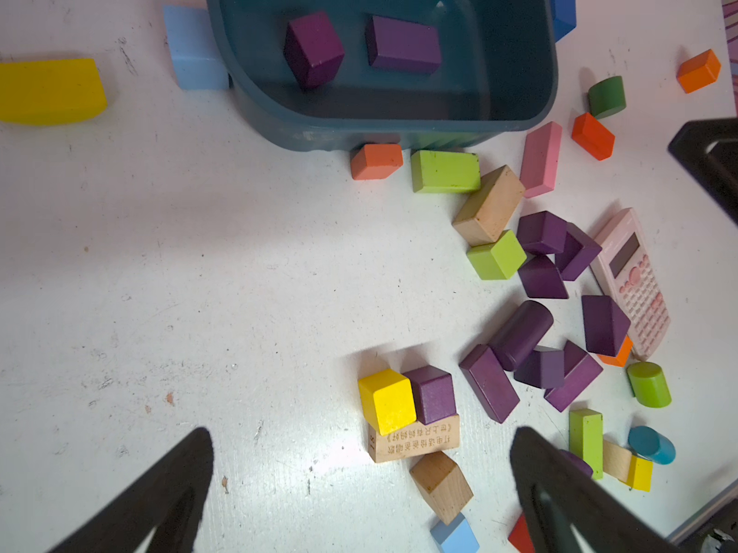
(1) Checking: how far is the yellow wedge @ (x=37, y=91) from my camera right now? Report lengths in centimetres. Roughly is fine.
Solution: About 16 cm from the camera.
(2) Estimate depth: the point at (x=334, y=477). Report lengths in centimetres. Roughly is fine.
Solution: Roughly 23 cm from the viewpoint.
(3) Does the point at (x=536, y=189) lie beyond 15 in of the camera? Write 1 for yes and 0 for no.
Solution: 0
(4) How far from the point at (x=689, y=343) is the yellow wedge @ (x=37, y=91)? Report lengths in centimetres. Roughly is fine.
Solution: Looks like 66 cm.
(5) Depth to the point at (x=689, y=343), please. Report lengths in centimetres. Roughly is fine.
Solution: 41 cm or so.
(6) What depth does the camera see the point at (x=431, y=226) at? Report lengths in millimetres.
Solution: Estimated at 266 mm.
